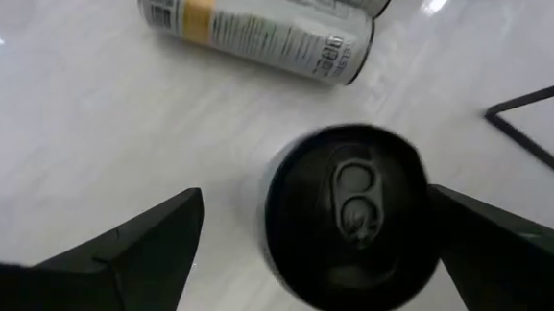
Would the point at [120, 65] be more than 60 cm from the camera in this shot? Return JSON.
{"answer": false}
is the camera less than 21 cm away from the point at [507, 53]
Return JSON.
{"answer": false}
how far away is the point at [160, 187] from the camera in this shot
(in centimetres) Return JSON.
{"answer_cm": 22.6}
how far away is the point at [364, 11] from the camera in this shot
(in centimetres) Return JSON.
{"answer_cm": 21.6}
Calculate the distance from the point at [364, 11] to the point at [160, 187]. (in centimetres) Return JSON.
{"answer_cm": 19.1}
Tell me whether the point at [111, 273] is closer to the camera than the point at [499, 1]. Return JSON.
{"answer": true}
